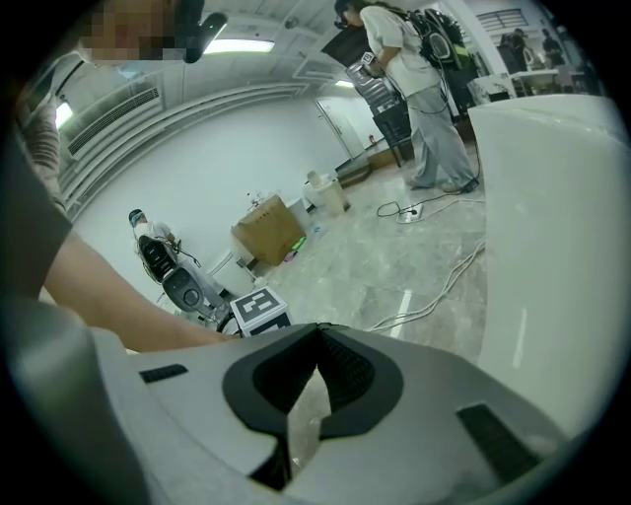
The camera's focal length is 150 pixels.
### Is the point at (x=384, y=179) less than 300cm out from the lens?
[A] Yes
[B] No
[A] Yes

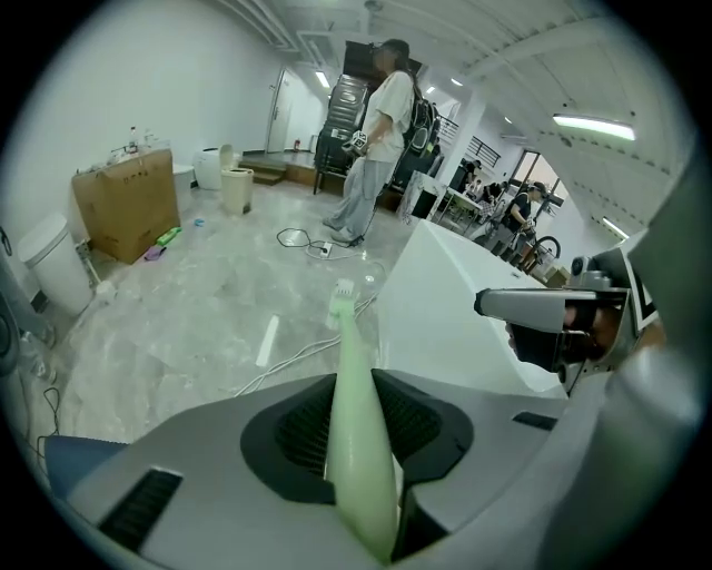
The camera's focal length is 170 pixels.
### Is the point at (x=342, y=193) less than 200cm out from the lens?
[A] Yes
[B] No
[B] No

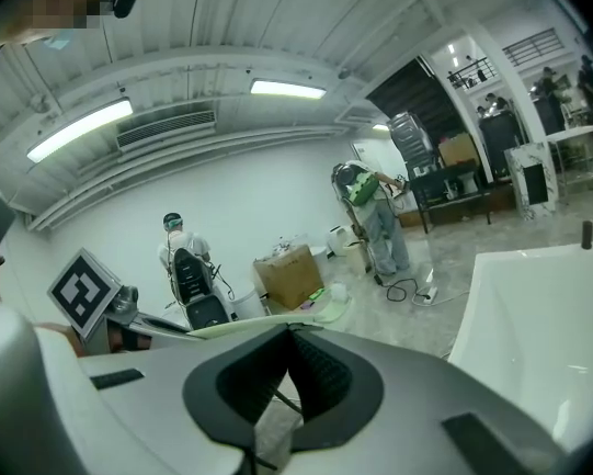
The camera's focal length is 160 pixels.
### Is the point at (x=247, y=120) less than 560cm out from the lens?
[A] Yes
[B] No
[A] Yes

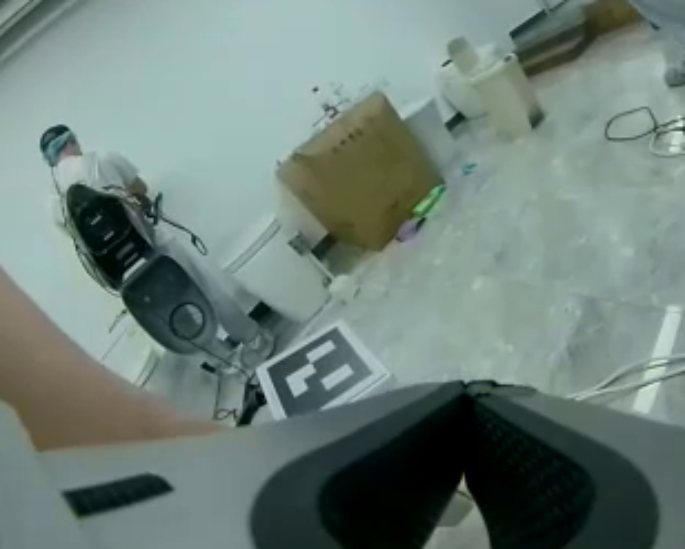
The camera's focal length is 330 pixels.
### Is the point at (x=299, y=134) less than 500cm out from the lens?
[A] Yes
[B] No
[A] Yes

